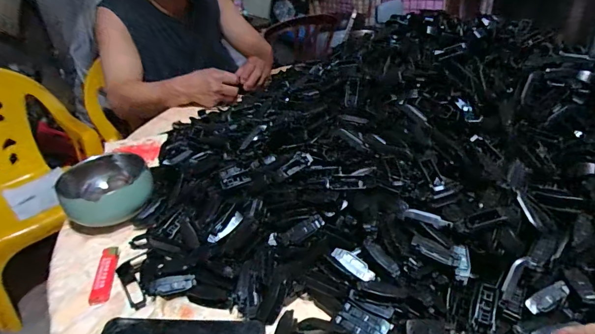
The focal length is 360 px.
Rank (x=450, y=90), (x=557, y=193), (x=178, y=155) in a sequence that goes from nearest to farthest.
(x=557, y=193), (x=450, y=90), (x=178, y=155)

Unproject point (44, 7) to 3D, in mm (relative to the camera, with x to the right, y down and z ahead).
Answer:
(-1444, -912, 2049)

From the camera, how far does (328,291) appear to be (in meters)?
0.382

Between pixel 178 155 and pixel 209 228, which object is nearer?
pixel 209 228

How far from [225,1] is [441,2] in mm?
1851

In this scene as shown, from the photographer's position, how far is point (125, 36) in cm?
98.7

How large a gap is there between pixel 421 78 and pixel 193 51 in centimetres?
94.3

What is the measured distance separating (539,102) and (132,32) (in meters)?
1.023

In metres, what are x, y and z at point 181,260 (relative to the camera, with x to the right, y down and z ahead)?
(-0.136, 0.109, 0.420)

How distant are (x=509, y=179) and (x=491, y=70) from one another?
168 mm

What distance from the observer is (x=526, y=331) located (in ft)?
1.090

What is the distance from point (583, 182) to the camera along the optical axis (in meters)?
0.393

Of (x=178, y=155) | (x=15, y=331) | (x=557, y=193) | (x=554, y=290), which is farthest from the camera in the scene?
(x=15, y=331)

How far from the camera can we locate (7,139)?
1404mm

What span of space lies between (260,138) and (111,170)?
0.232 meters

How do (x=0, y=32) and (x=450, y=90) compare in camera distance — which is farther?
(x=0, y=32)

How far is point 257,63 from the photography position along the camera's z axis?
35.50 inches

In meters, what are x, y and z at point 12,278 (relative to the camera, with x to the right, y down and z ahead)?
(-1.033, 0.404, 1.304)

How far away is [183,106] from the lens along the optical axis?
853 mm

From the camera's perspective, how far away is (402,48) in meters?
0.520

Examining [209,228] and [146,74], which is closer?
[209,228]

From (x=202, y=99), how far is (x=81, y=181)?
380mm

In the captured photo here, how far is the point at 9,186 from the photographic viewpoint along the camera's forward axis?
4.782ft
